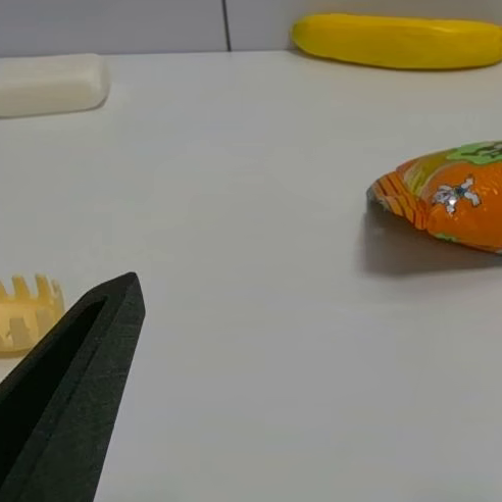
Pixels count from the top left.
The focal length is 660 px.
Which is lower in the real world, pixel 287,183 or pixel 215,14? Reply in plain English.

It's pixel 287,183.

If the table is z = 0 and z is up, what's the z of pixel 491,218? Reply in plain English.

It's 0.026 metres up.

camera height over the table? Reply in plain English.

The camera is at 0.184 metres.

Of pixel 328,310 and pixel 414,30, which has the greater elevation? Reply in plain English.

It's pixel 414,30.

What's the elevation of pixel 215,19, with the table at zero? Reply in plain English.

Its height is 0.027 metres.

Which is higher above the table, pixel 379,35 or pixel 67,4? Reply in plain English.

It's pixel 67,4.

